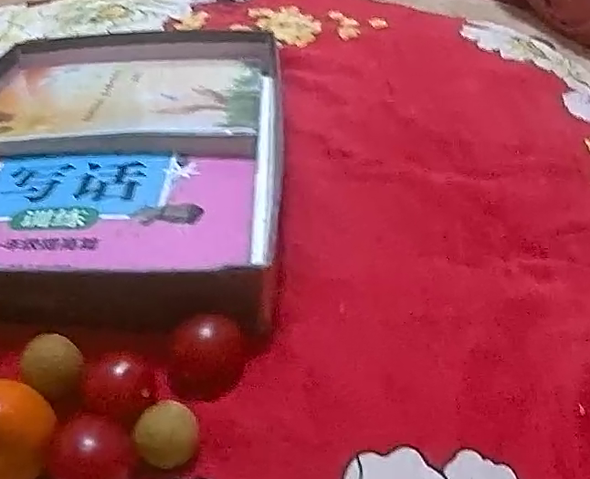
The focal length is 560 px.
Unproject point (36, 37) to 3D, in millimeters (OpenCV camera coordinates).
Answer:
(-250, -220, 506)

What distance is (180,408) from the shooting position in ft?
0.614

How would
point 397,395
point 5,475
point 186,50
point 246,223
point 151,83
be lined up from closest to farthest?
point 5,475, point 397,395, point 246,223, point 151,83, point 186,50

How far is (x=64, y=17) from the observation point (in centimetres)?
54.4

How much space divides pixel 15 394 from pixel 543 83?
1.502 feet

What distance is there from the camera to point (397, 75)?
430 mm

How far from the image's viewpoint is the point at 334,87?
1.358 feet

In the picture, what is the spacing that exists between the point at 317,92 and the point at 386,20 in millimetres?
174

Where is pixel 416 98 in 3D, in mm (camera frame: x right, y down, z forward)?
(92, -106, 402)

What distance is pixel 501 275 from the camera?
0.880 feet

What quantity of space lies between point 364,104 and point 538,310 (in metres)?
0.202

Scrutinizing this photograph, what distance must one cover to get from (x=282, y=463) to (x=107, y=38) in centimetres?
39.1

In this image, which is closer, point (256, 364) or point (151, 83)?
point (256, 364)

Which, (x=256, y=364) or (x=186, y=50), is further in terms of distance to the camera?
(x=186, y=50)

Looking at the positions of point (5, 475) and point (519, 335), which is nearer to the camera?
point (5, 475)

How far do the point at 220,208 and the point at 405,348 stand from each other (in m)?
0.125

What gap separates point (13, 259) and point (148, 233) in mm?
70

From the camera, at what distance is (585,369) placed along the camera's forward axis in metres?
0.220

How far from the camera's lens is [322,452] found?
0.606 feet

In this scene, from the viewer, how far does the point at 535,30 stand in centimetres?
64.3

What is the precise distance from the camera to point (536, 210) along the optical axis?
1.019 ft

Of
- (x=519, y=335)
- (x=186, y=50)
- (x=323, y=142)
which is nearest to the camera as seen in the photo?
(x=519, y=335)

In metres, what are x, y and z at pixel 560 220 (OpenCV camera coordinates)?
(0.156, -0.018, 0.304)
